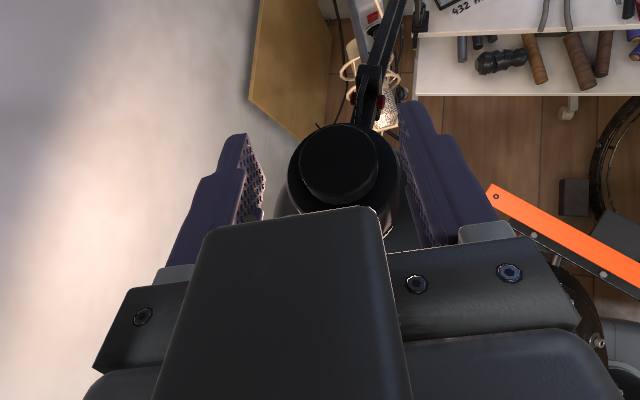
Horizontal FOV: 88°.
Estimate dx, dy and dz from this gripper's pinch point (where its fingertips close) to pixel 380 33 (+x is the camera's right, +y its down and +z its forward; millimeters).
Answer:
(42, -96, 89)

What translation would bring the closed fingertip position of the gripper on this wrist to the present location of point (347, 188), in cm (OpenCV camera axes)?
(1.1, 2.0, 1.1)

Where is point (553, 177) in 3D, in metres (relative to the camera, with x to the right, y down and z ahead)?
(0.915, -0.088, 1.309)

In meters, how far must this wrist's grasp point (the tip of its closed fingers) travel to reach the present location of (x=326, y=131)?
0.026

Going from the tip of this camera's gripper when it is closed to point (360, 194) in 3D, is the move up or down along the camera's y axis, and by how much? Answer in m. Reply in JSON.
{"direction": "down", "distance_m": 0.023}

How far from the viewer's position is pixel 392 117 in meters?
0.512

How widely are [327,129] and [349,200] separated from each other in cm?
4.0

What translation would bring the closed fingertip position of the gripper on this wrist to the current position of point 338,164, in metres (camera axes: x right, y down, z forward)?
(0.007, 0.008, 0.016)

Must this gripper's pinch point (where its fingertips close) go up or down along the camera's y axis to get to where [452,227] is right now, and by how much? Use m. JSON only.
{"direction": "down", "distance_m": 0.033}

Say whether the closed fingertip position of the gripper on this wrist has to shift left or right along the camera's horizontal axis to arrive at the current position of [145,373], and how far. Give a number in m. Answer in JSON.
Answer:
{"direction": "left", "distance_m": 0.037}

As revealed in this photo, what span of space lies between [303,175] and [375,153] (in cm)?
3.9

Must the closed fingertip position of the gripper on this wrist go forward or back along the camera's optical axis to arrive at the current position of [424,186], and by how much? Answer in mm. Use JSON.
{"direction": "back", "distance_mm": 53}

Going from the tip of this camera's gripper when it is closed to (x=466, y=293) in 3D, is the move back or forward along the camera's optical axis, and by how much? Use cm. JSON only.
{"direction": "back", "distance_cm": 9.2}

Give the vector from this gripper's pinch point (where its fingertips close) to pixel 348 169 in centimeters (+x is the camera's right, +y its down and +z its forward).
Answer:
(1.2, 1.1, 1.4)

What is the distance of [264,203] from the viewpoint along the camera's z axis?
1.145 m

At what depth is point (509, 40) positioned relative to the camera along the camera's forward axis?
78.0 centimetres

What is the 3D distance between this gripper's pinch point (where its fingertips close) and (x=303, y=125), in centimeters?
117.7

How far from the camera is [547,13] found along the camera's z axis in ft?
2.180

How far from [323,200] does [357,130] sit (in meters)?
0.041

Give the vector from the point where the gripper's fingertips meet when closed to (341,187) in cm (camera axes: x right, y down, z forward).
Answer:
(0.8, 2.0, 1.2)
